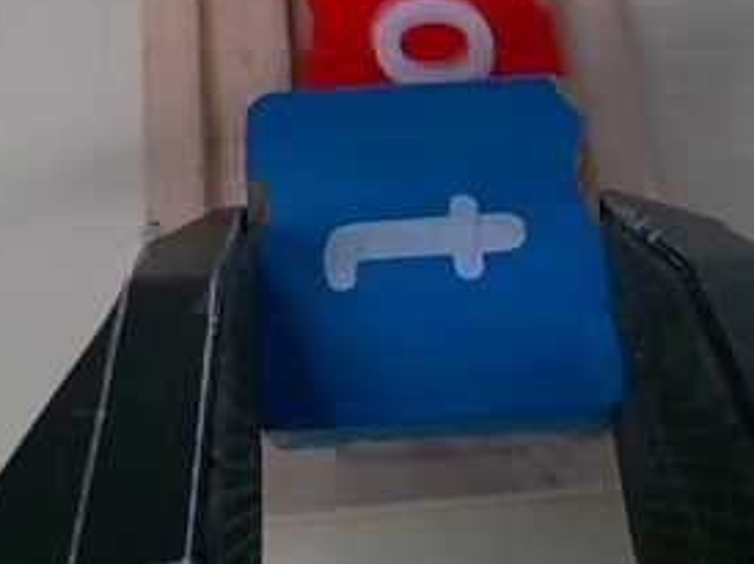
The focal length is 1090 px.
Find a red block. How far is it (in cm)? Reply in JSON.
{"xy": [411, 4], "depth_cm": 13.0}
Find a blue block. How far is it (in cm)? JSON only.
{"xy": [430, 257], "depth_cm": 9.3}
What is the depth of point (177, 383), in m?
0.069
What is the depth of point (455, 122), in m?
0.099
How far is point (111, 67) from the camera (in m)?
0.136
